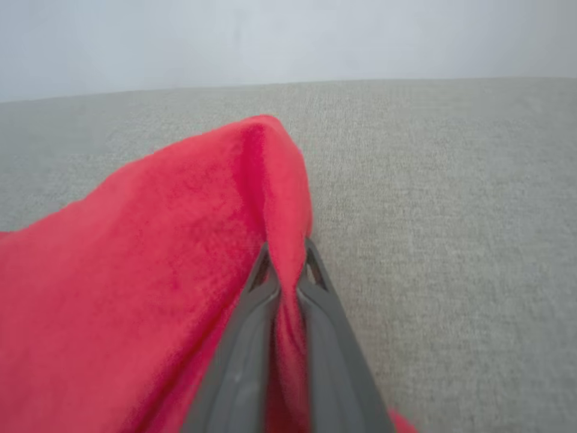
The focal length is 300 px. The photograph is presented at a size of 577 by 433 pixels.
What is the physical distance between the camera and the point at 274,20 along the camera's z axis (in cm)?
37.2

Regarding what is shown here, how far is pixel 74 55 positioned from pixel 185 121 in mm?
361

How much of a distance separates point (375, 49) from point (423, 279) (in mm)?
358

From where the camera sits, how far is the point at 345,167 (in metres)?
0.179

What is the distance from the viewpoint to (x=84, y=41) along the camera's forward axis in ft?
1.387

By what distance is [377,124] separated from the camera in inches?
8.25

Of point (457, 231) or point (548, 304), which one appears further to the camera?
point (457, 231)

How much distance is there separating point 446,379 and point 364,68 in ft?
1.312

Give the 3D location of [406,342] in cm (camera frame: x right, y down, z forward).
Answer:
(4.6, 4.9, 11.3)

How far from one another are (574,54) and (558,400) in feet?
1.479

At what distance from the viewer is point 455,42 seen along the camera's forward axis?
0.359 m

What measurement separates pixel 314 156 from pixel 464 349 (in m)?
0.129

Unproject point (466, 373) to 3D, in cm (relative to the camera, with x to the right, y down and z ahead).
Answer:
(6.5, 5.7, 10.4)

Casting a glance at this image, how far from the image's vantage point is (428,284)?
0.126 metres

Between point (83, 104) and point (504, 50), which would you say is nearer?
point (83, 104)

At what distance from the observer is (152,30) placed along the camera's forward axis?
402 mm

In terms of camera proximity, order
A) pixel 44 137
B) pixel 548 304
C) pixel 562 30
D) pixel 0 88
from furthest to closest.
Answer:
pixel 0 88, pixel 562 30, pixel 44 137, pixel 548 304

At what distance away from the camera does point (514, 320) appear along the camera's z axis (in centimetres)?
11.4

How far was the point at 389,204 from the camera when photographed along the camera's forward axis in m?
0.157

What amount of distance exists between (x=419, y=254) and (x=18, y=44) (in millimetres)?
632

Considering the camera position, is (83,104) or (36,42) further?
(36,42)

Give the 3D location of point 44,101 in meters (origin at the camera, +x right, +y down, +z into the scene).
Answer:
(-0.252, -0.118, 0.300)

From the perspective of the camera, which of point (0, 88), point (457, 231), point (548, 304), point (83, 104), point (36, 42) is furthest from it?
point (0, 88)
